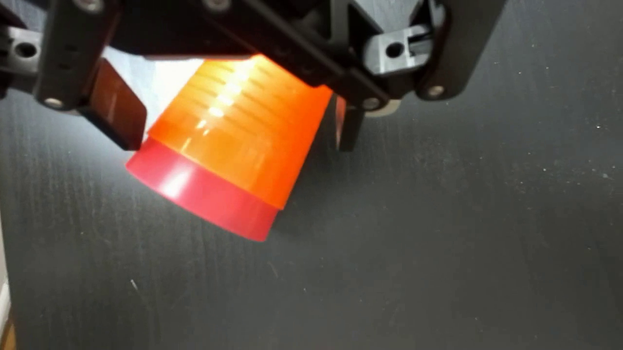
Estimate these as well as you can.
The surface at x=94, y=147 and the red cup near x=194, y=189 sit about 12.3cm from each other.
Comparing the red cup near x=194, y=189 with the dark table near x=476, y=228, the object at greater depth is the dark table.
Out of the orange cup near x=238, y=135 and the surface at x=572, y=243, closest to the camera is the orange cup near x=238, y=135.
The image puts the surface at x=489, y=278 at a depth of 21.7cm.
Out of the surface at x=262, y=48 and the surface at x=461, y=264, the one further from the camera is the surface at x=461, y=264.
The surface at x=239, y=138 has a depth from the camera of 14.1cm.
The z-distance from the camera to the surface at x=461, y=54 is 9.2cm.
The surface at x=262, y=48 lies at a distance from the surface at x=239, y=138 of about 6.2cm.
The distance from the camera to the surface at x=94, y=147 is 21.9cm.
